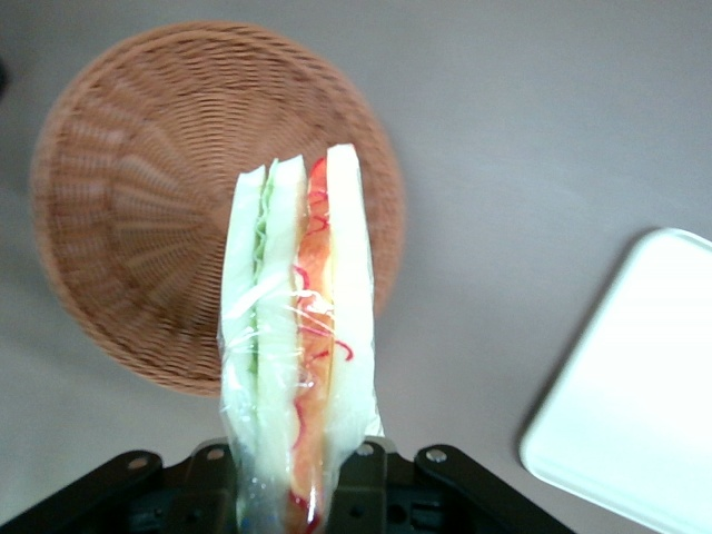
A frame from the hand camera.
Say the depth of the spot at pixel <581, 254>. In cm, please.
roughly 38.8 centimetres
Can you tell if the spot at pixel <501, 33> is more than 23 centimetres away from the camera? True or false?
true
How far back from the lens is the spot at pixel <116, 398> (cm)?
roughly 42.8 centimetres
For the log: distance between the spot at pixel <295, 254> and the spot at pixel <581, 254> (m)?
roughly 0.333 metres
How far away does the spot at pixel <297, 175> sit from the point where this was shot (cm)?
roughly 16.1 centimetres
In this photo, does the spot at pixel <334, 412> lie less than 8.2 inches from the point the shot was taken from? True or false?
true
